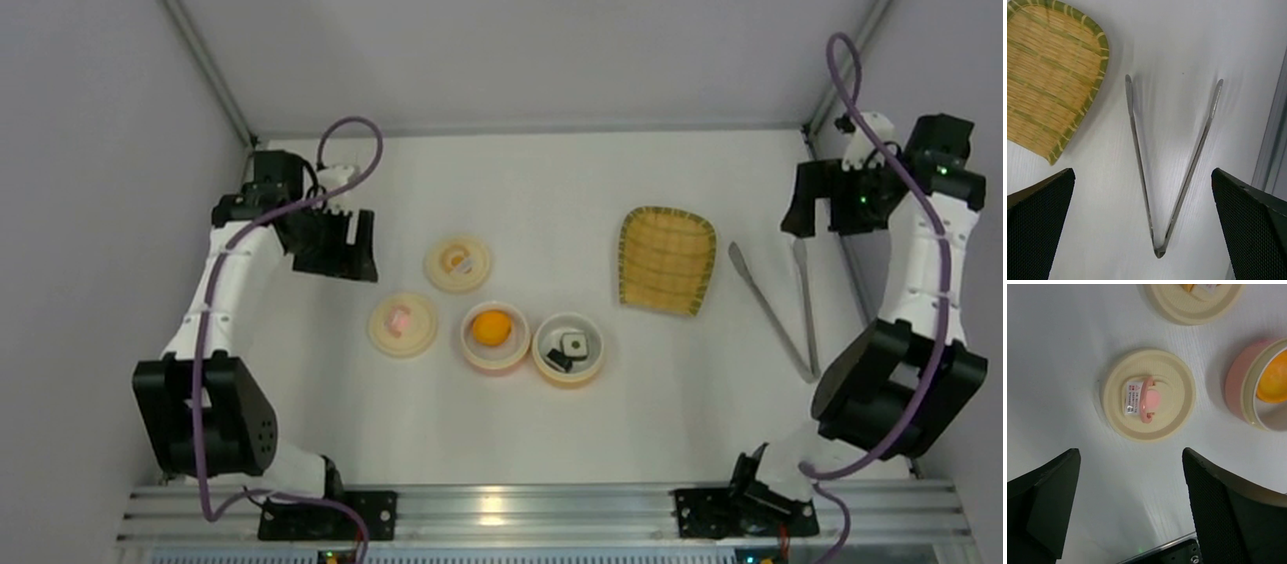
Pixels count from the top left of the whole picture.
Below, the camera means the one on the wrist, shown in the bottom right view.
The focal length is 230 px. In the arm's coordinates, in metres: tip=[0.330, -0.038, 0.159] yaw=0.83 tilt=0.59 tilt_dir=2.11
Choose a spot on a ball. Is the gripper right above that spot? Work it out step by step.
Ball: pixel (1281, 377)
Where the gripper would land: (1109, 408)
Error right in the picture ≈ 0.205 m
Error up in the picture ≈ 0.034 m
Picture right, in the arm's axes = (cos(yaw), sin(yaw)) = (cos(0.83), sin(0.83)) = (0.675, 0.738)
Picture up, in the arm's axes = (-sin(yaw), cos(yaw)) = (-0.738, 0.675)
Move = error right * picture right + error up * picture up = 0.205 * (0.675, 0.738) + 0.034 * (-0.738, 0.675) = (0.113, 0.174) m
New position = tip + move = (0.330, -0.038) + (0.113, 0.174) = (0.443, 0.136) m
Length of the move = sqrt(0.113^2 + 0.174^2) = 0.207 m
Lined up (within 0.02 m)? 0.207 >= 0.02, so no
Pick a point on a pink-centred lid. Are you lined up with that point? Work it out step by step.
Pink-centred lid: pixel (1171, 409)
Where the gripper would land: (1109, 408)
Error right in the picture ≈ 0.080 m
Error up in the picture ≈ -0.007 m
Picture right, in the arm's axes = (cos(yaw), sin(yaw)) = (cos(0.83), sin(0.83)) = (0.675, 0.738)
Picture up, in the arm's axes = (-sin(yaw), cos(yaw)) = (-0.738, 0.675)
Move = error right * picture right + error up * picture up = 0.080 * (0.675, 0.738) + (-0.007) * (-0.738, 0.675) = (0.059, 0.054) m
New position = tip + move = (0.330, -0.038) + (0.059, 0.054) = (0.389, 0.016) m
Length of the move = sqrt(0.059^2 + 0.054^2) = 0.080 m
Lined up (within 0.02 m)? 0.080 >= 0.02, so no
